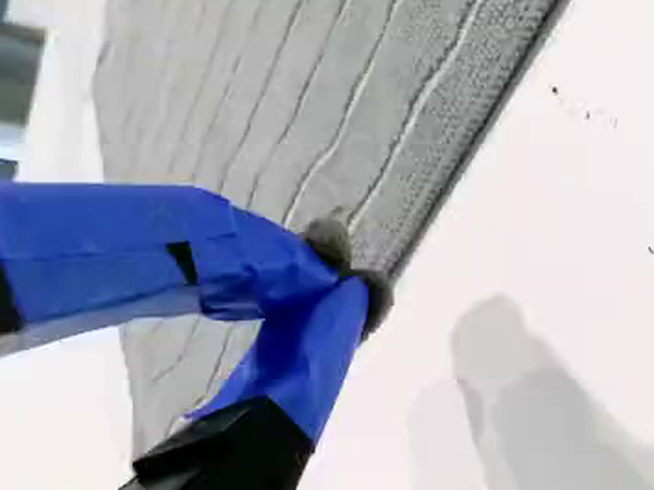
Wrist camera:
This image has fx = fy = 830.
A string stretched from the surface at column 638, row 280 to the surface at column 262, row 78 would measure 16.3 cm.
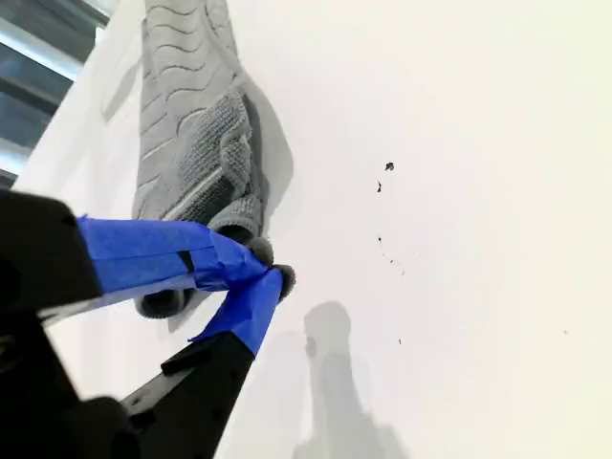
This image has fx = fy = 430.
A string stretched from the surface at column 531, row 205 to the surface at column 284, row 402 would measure 10.3 cm.
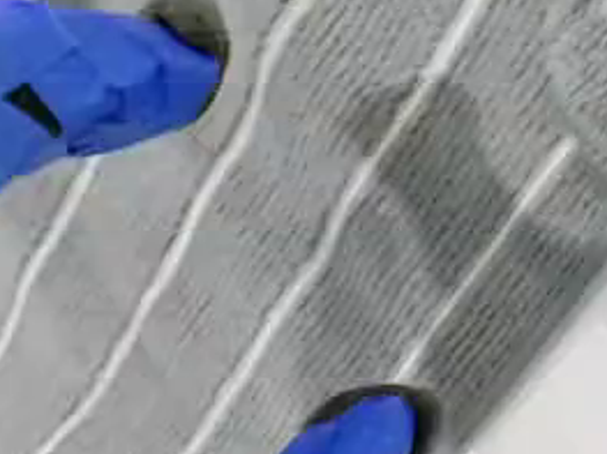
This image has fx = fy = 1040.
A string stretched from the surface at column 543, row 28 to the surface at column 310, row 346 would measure 6.8 cm.
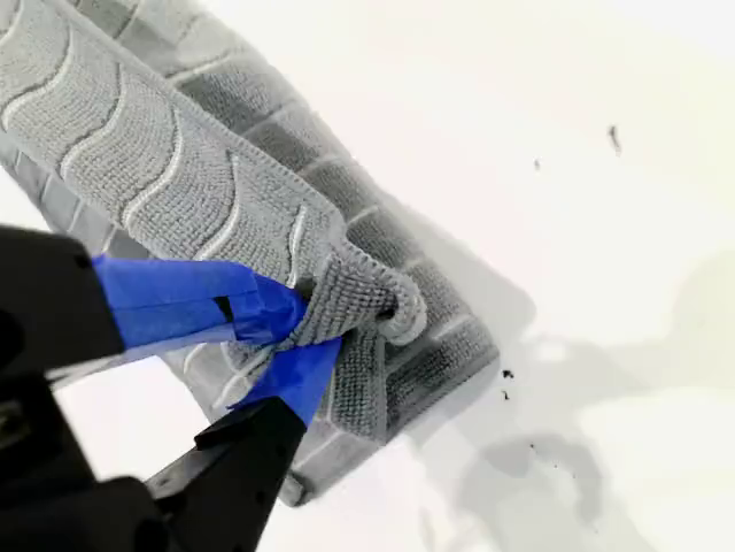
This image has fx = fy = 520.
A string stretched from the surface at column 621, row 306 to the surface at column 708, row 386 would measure 3.5 cm.
